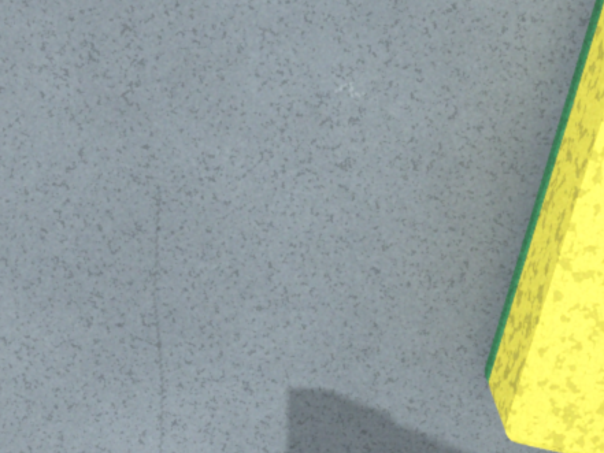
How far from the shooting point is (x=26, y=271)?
0.184 meters

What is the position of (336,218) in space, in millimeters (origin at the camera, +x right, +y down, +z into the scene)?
(8, -2, 174)

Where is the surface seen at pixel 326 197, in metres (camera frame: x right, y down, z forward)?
(0.006, -0.007, 0.174)

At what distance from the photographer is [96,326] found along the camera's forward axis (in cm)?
18.6

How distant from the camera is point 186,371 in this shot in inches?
7.34

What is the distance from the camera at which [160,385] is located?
0.188 meters

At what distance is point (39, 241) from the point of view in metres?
0.182

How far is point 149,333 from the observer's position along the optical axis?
18.5 cm

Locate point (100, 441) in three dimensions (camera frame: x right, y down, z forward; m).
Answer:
(-0.051, 0.055, 0.193)

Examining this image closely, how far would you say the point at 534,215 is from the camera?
16.6 centimetres

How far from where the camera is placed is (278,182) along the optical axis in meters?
0.174

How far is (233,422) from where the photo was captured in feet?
0.619
